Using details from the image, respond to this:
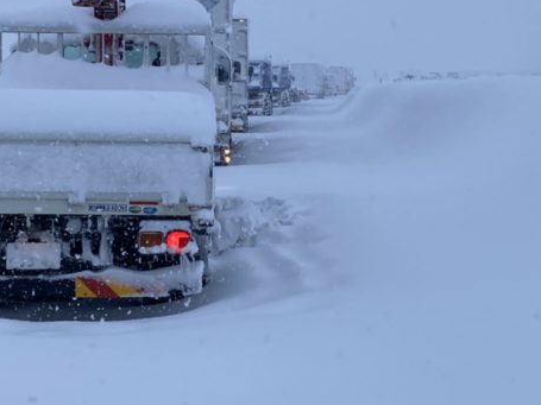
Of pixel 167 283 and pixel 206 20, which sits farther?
pixel 206 20

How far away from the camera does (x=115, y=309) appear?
27.5 feet

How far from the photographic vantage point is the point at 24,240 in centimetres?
737

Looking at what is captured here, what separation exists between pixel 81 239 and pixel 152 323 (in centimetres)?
80

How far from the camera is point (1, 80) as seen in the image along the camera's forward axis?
12.1 meters

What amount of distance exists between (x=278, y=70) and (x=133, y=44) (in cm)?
5046

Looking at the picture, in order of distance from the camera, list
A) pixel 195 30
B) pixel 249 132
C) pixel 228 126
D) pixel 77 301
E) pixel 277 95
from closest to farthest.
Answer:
pixel 77 301 → pixel 195 30 → pixel 228 126 → pixel 249 132 → pixel 277 95

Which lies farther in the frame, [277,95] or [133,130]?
[277,95]

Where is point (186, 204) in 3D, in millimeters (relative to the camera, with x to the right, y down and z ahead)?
(-578, 16, 7251)

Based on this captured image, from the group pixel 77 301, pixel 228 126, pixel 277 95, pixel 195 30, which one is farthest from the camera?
pixel 277 95

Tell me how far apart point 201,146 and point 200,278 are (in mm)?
1032

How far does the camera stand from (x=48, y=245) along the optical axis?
7.37m

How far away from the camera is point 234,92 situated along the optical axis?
28860mm

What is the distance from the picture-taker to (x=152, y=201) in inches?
284

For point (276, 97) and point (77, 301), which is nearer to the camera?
point (77, 301)

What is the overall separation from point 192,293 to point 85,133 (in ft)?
4.53

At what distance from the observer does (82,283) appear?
290 inches

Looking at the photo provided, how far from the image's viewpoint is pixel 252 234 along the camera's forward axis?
11008 millimetres

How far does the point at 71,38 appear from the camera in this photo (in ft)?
40.2

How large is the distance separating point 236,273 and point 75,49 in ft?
13.9

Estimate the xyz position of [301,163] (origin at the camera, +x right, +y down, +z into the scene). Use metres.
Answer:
(0.59, -0.75, 20.36)

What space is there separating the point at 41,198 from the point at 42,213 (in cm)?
10

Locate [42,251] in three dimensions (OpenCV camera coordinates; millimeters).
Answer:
(-1583, 338, 7351)
